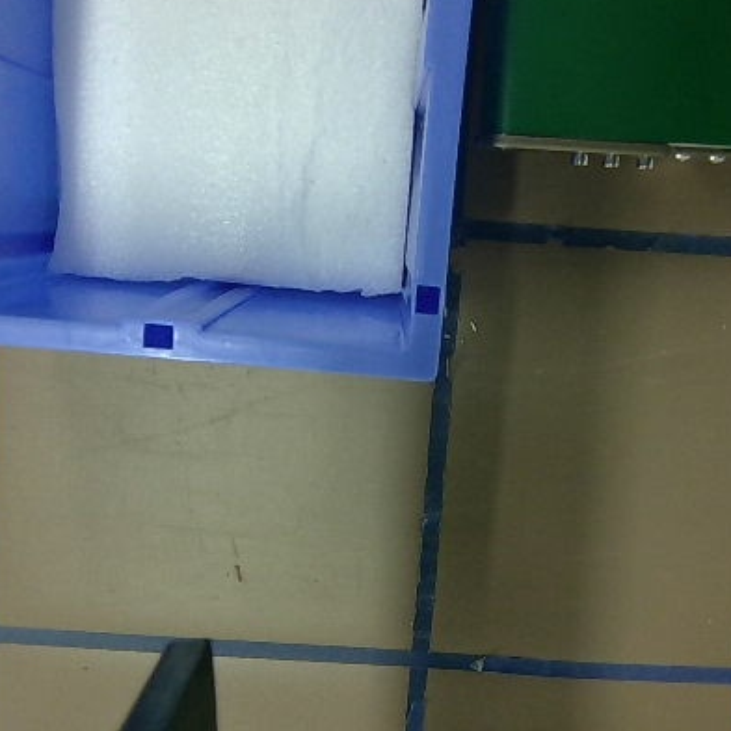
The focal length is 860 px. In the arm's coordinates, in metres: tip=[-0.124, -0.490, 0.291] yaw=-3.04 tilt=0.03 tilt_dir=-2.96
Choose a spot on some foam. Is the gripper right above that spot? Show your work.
Foam: pixel (239, 36)
Going straight down, the gripper lands at: (416, 394)
Gap right in the picture ≈ -0.080 m
Gap up in the picture ≈ 0.175 m
Picture right, in the arm's axes = (cos(yaw), sin(yaw)) = (cos(-3.04), sin(-3.04)) = (-0.995, -0.101)
Picture up, in the arm's axes = (-sin(yaw), cos(yaw)) = (0.101, -0.995)
Move = gap right * picture right + gap up * picture up = -0.080 * (-0.995, -0.101) + 0.175 * (0.101, -0.995) = (0.097, -0.166) m
New position = tip + move = (-0.124, -0.490) + (0.097, -0.166) = (-0.027, -0.656) m
Length of the move = sqrt(0.097^2 + (-0.166)^2) = 0.192 m
Lined up (within 0.02 m)? 0.192 >= 0.02, so no
